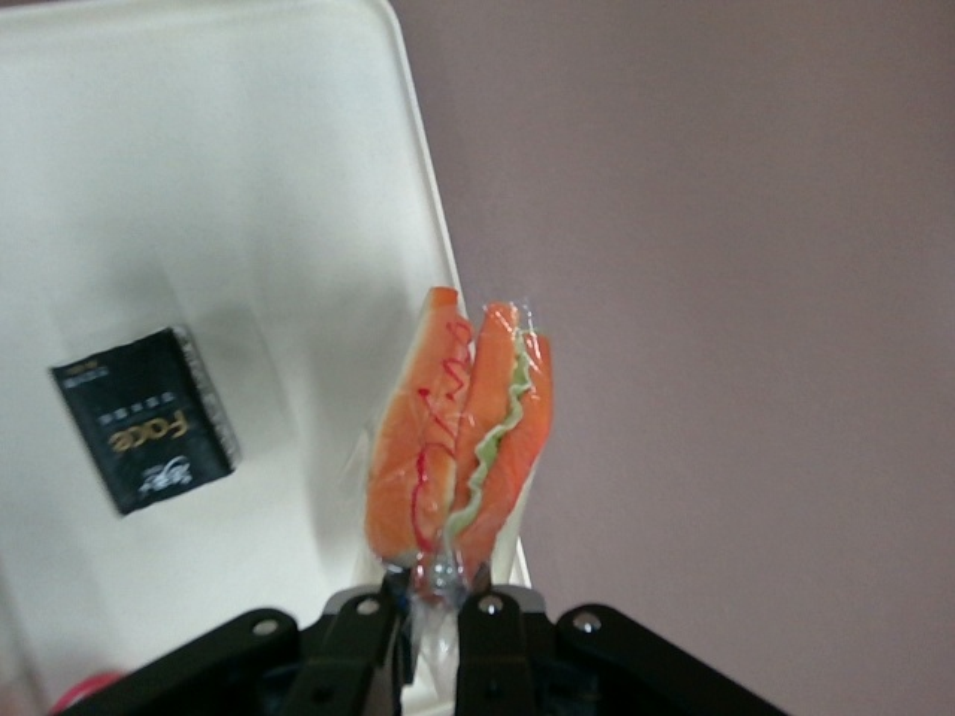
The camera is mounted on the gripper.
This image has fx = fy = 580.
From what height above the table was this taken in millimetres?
301
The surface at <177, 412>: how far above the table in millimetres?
31
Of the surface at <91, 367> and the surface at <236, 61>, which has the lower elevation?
surface at <236, 61>
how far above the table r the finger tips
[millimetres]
153
